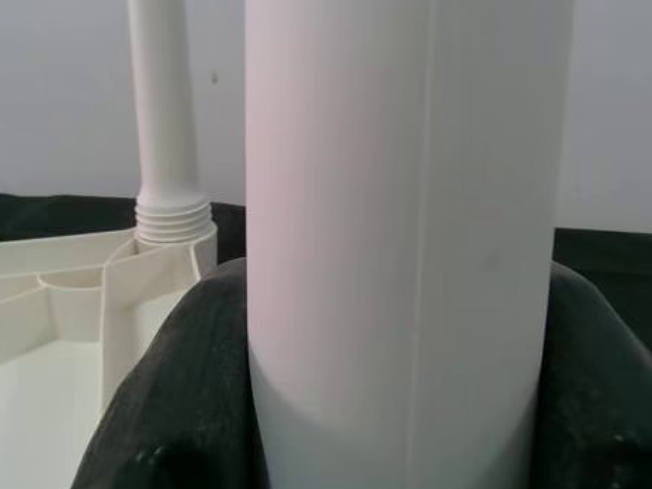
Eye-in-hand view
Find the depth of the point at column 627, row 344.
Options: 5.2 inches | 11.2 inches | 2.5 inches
2.5 inches
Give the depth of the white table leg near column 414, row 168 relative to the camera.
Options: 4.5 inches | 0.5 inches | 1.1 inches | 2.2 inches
2.2 inches
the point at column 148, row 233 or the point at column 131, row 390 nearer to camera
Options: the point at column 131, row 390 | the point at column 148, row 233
the point at column 131, row 390
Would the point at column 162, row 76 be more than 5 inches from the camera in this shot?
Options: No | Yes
Yes
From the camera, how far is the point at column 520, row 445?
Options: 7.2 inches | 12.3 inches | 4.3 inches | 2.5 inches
2.5 inches
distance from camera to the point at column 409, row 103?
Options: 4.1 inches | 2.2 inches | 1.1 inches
2.2 inches
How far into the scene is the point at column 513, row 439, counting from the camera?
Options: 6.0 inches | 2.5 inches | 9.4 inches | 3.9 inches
2.5 inches
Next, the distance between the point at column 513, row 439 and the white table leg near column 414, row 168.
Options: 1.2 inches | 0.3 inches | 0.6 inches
1.2 inches
